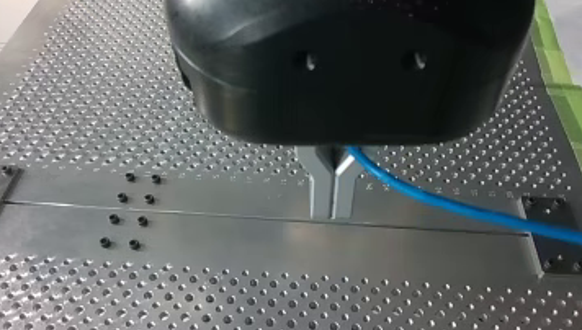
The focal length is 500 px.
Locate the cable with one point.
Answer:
[466,209]

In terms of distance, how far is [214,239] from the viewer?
52.2cm

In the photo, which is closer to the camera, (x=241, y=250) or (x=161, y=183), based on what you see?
(x=241, y=250)

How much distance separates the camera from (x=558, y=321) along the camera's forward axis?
46.4cm

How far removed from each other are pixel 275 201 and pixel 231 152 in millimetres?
94

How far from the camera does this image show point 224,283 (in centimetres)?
48.7

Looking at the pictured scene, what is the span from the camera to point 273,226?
21.02 inches

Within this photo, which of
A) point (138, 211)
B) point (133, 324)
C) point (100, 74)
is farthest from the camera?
point (100, 74)

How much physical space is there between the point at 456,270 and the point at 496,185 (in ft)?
0.439

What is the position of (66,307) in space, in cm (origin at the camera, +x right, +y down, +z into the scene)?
(-21.2, 13.5, 46.8)

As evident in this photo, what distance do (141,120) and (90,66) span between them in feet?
0.476

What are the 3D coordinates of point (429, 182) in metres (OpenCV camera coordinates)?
(0.162, 0.020, 0.581)

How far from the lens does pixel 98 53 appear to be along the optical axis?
0.739 meters

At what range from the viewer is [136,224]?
1.751 feet

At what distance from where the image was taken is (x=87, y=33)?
0.773 m

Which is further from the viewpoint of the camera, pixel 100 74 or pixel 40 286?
pixel 100 74

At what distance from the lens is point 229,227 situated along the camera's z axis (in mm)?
532

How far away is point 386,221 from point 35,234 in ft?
1.225
